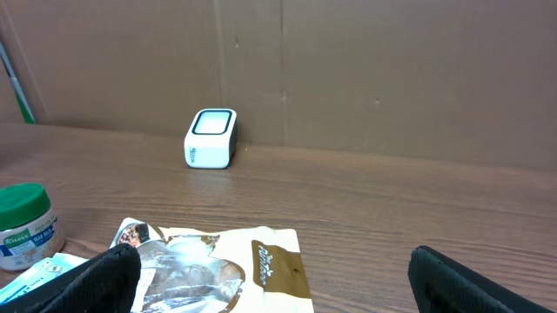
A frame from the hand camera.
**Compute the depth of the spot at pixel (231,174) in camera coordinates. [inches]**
I'd say 21.2 in.

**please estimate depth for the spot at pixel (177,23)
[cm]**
Its depth is about 61.6 cm.

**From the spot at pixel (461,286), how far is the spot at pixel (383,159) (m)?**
The distance is about 0.540 m.

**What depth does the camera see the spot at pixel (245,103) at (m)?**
About 0.646 m from the camera.

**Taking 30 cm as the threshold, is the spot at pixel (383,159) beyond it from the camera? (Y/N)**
Y

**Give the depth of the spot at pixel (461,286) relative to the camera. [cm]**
It's about 6.9 cm away.

